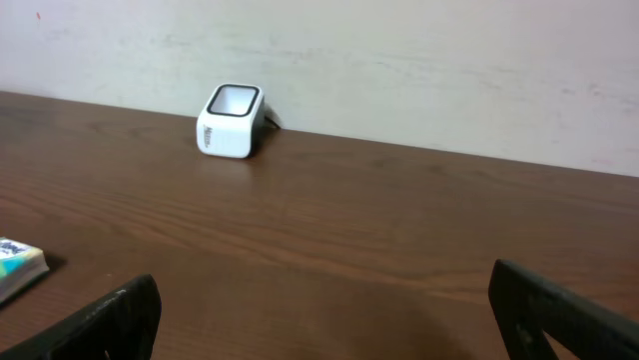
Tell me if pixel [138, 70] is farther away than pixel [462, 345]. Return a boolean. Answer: true
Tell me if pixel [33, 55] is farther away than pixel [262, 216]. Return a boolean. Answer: true
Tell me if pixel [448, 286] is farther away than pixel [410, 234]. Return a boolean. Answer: false
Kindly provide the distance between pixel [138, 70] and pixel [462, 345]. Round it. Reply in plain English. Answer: It's about 69 centimeters.
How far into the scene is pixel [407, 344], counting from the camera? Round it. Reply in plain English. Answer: I'd say 26 centimeters.
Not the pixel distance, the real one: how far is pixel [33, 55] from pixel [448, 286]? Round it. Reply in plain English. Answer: ~87 centimeters
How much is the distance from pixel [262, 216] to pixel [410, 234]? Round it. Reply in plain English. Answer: roughly 18 centimeters
